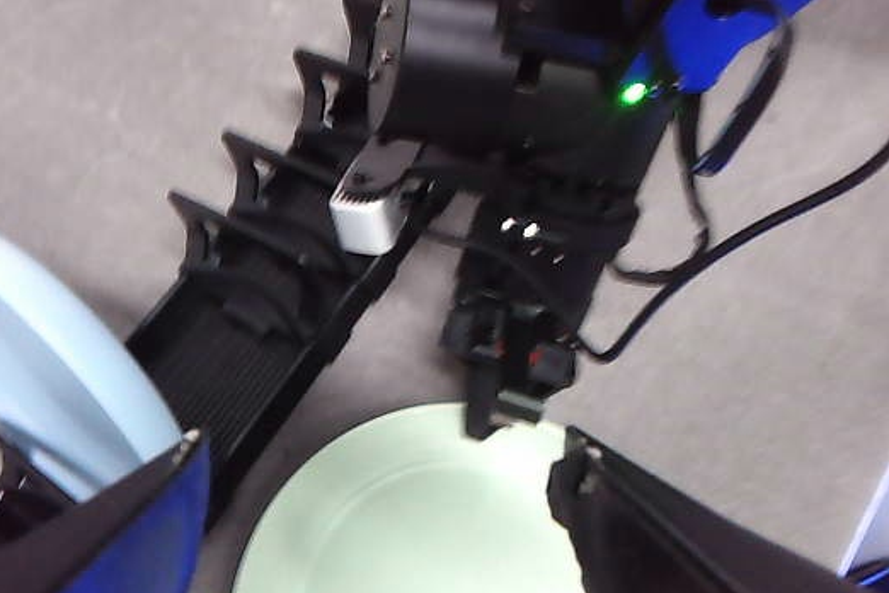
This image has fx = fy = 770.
Q1. Compute the up-down displacement of the green plate at (409,588) from the gripper's pointing axis in the gripper frame. Reply in plain English.
A1. It's 0.198m down.

Q2. Is the rack at (254,317) still farther away than 0.2m along the line the tool tip is pointing? Write 1 for yes and 0 for no.
A2. 1

Q3. does the blue plate at (16,351) fall within 0.2m of gripper tips
Write 1 for yes and 0 for no.
A3. 0

Q4. Left/right offset of the green plate at (409,588) with respect to the end effector? Reply in plain English.
A4. Close to 0.012m to the right.

Q5. How far should the hand move laterally to line up with the rack at (254,317)? Reply in plain English.
A5. Close to 0.080m to the left.

